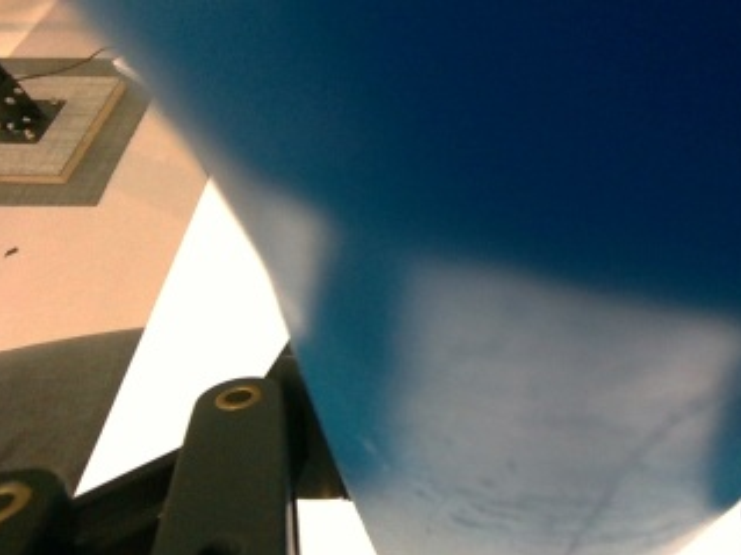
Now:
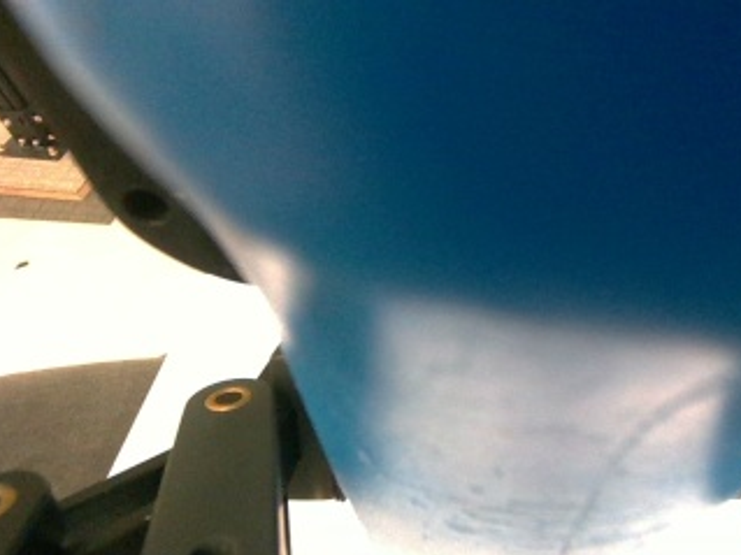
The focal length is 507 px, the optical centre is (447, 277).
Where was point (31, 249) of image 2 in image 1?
[16, 236]
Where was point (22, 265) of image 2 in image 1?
[10, 253]
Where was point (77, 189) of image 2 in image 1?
[59, 171]
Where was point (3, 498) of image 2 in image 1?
on the gripper
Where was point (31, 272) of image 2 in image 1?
[20, 259]
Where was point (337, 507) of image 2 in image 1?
hidden
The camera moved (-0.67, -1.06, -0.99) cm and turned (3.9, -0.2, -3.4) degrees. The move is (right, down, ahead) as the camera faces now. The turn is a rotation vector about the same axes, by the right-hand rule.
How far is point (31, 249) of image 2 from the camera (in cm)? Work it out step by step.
Same point in image 1: (16, 236)
Lens distortion: small
Without the rotation = (16, 236) rotated by (-3.9, 0.2, 3.4) degrees = (23, 245)
Disparity in x = 23 - 31 = -8 px, too small to triangulate
Depth: about 122.3 cm
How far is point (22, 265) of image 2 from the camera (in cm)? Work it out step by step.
Same point in image 1: (10, 253)
Lens distortion: small
Without the rotation = (10, 253) rotated by (-3.9, 0.2, 3.4) degrees = (15, 262)
Disparity in x = 15 - 22 = -7 px, too small to triangulate
Depth: about 118.8 cm
